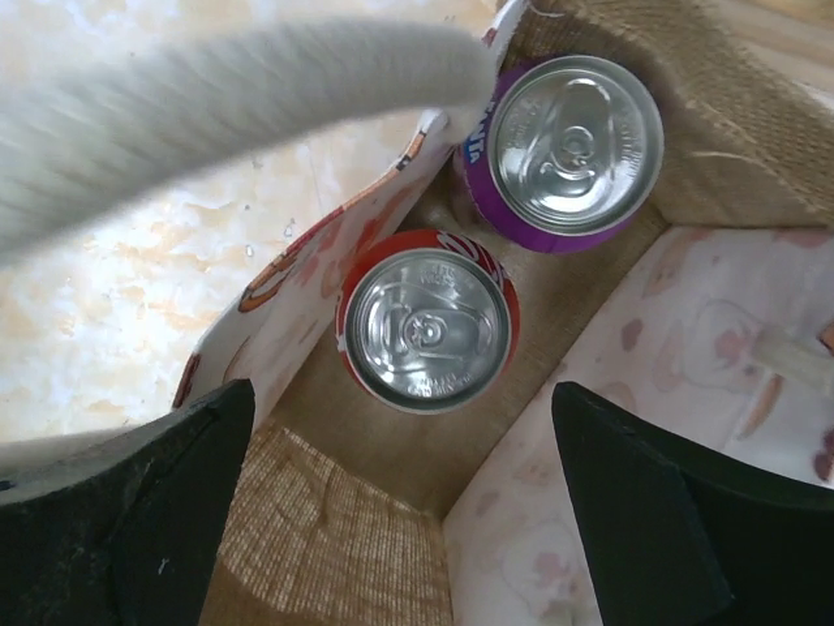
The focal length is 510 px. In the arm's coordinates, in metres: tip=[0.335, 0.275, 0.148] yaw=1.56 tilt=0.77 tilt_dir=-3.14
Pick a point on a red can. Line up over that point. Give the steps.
Red can: at (426, 309)
Where the gripper would land: (405, 373)
Gap right in the image ≈ 0.007 m
Gap up in the image ≈ 0.021 m
Image right, in the arm's axes = (cos(yaw), sin(yaw)) = (cos(1.56), sin(1.56)) = (0.011, 1.000)
Image up, in the arm's axes = (-sin(yaw), cos(yaw)) = (-1.000, 0.011)
Move = gap right · image right + gap up · image up = 0.007 · (0.011, 1.000) + 0.021 · (-1.000, 0.011) = (-0.021, 0.007) m
New position = tip + move = (0.335, 0.275) + (-0.021, 0.007) = (0.314, 0.282) m
Distance to move = √((-0.021)² + 0.007²) = 0.022 m
Already lined up (within 0.02 m)? 0.022 ≥ 0.02, so no
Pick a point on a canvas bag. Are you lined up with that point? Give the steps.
Canvas bag: at (352, 481)
Where the gripper would land: (405, 373)
Gap right in the image ≈ -0.031 m
Gap up in the image ≈ -0.086 m
Image right, in the arm's axes = (cos(yaw), sin(yaw)) = (cos(1.56), sin(1.56)) = (0.011, 1.000)
Image up, in the arm's axes = (-sin(yaw), cos(yaw)) = (-1.000, 0.011)
Move = gap right · image right + gap up · image up = -0.031 · (0.011, 1.000) + (-0.086) · (-1.000, 0.011) = (0.086, -0.032) m
New position = tip + move = (0.335, 0.275) + (0.086, -0.032) = (0.421, 0.243) m
Distance to move = √(0.086² + (-0.032)²) = 0.092 m
Lined up (within 0.02 m)? 0.092 ≥ 0.02, so no
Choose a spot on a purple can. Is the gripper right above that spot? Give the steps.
Purple can: at (563, 155)
Where the gripper would land: (405, 373)
Gap right in the image ≈ 0.049 m
Gap up in the image ≈ 0.070 m
Image right, in the arm's axes = (cos(yaw), sin(yaw)) = (cos(1.56), sin(1.56)) = (0.011, 1.000)
Image up, in the arm's axes = (-sin(yaw), cos(yaw)) = (-1.000, 0.011)
Move = gap right · image right + gap up · image up = 0.049 · (0.011, 1.000) + 0.070 · (-1.000, 0.011) = (-0.069, 0.050) m
New position = tip + move = (0.335, 0.275) + (-0.069, 0.050) = (0.266, 0.325) m
Distance to move = √((-0.069)² + 0.050²) = 0.085 m
Lined up (within 0.02 m)? 0.085 ≥ 0.02, so no
